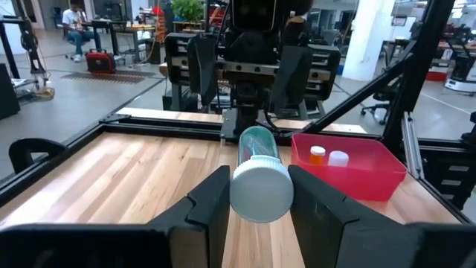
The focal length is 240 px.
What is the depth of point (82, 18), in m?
4.517
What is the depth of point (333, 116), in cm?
58.3
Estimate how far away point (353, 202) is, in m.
0.072
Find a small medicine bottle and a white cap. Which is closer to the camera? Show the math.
Small medicine bottle: at (317, 151), depth: about 45.9 cm
White cap: at (262, 189), depth: about 9.3 cm
Compare the depths: 9.3 < 45.9
Answer: white cap
